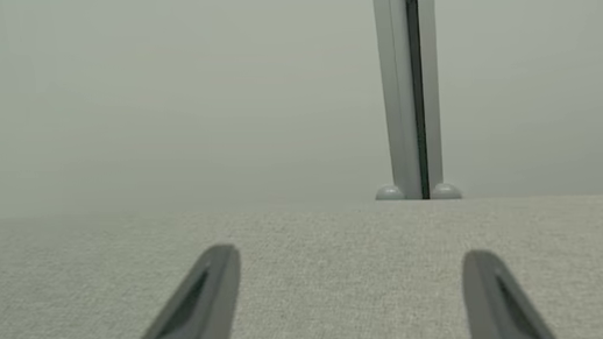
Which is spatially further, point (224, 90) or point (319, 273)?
point (224, 90)

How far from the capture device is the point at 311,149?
0.736 meters

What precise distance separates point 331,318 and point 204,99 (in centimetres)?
50.9

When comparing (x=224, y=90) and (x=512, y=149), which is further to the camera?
(x=224, y=90)

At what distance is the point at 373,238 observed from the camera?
0.371 m

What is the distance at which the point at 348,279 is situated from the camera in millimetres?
323

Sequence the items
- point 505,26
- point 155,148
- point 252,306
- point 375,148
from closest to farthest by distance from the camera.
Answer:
point 252,306
point 505,26
point 375,148
point 155,148

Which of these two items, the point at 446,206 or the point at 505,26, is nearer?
the point at 446,206

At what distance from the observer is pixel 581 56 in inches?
23.68

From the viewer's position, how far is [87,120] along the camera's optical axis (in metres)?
0.815

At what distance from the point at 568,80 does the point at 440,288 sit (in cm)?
41.7

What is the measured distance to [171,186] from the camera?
82.2 centimetres

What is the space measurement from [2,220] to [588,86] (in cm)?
60.5

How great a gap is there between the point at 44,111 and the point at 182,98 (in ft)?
0.695

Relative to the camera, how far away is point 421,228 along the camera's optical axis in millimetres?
376

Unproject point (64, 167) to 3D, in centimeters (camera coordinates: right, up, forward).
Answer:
(-34.1, 0.1, 86.1)

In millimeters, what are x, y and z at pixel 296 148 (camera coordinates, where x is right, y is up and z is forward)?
(-7, 26, 742)

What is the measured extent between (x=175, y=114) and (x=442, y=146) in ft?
1.140

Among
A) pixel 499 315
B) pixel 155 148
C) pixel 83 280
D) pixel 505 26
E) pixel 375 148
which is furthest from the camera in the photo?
pixel 155 148

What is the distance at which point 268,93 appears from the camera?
72.3 cm

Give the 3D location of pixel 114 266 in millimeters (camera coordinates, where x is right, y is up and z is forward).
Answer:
(-126, -66, 392)

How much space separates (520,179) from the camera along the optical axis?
0.673 m

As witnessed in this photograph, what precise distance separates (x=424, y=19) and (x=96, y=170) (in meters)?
0.504
